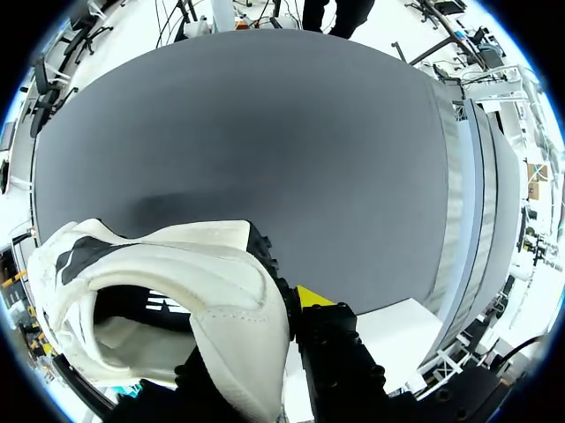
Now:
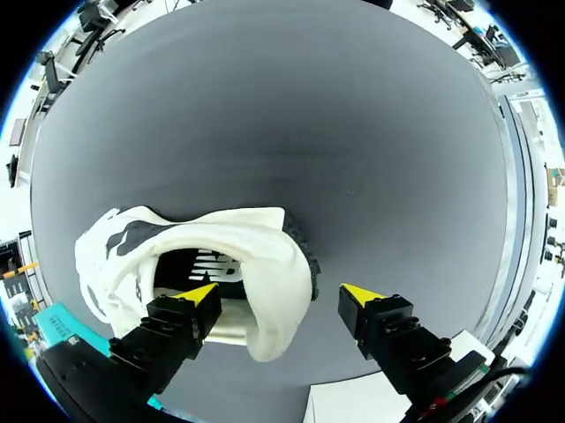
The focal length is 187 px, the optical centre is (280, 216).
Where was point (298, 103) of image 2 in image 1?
[259, 142]
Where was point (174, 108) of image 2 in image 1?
[183, 143]
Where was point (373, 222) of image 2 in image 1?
[304, 210]
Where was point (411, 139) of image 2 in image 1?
[334, 157]
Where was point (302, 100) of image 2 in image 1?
[261, 139]
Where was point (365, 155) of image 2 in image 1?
[298, 171]
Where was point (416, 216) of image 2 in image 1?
[336, 206]
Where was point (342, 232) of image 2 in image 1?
[284, 216]
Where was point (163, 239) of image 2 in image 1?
moved
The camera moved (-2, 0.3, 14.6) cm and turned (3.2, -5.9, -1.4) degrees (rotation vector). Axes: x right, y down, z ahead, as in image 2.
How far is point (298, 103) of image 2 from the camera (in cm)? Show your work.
In image 1: (259, 142)
Lens distortion: too large to triangulate
Estimated depth ≈ 16.0 cm
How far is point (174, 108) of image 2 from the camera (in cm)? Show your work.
In image 1: (183, 143)
Lens distortion: too large to triangulate
Estimated depth ≈ 15.8 cm
